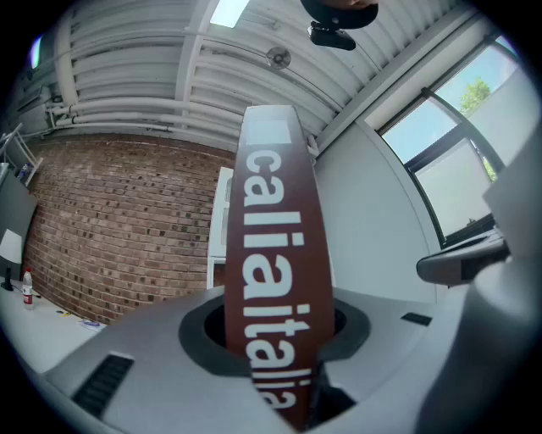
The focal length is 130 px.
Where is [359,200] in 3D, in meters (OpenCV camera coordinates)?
(0.928, -0.172, 1.191)

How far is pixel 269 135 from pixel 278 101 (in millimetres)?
1774

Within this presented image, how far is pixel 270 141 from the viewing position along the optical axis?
0.284ft

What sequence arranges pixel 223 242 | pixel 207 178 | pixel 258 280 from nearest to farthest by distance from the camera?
pixel 258 280, pixel 223 242, pixel 207 178

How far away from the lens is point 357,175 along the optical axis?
4.005ft

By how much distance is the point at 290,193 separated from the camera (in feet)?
0.233

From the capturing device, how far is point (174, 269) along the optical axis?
746mm

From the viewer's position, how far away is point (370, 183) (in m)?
1.090

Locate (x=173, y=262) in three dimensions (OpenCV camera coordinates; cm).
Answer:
(-71.2, 33.1, 76.4)

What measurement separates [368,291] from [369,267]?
0.778 ft

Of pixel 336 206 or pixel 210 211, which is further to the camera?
pixel 336 206

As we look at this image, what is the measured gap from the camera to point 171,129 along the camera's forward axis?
1.027 metres

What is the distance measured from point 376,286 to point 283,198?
1434 mm

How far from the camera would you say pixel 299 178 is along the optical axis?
7.5 centimetres

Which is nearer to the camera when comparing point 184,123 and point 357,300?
point 357,300

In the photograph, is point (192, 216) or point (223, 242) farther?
point (192, 216)

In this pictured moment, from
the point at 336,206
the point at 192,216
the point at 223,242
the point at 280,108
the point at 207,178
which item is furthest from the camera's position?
the point at 336,206

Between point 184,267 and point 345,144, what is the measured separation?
2114mm

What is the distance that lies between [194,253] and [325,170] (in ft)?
5.917

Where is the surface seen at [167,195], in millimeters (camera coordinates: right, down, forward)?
(-901, -185, 919)

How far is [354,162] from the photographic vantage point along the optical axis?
4.131 feet

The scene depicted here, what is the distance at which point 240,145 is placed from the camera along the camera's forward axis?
85mm
